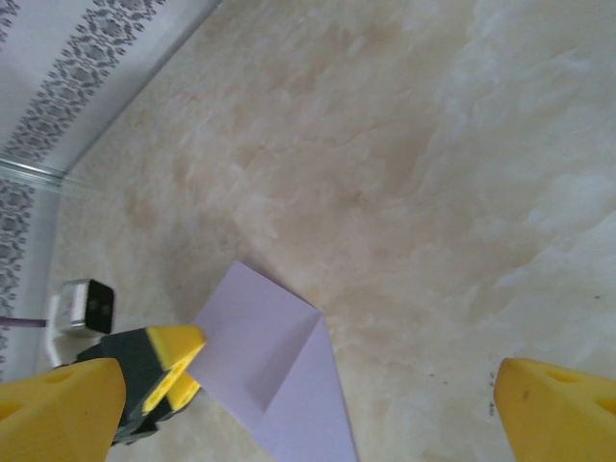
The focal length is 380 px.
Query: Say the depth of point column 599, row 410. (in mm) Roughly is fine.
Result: about 66 mm
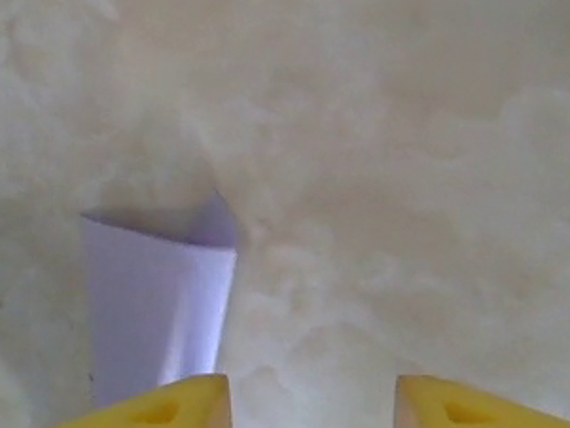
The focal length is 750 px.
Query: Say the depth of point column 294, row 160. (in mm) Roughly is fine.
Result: about 196 mm
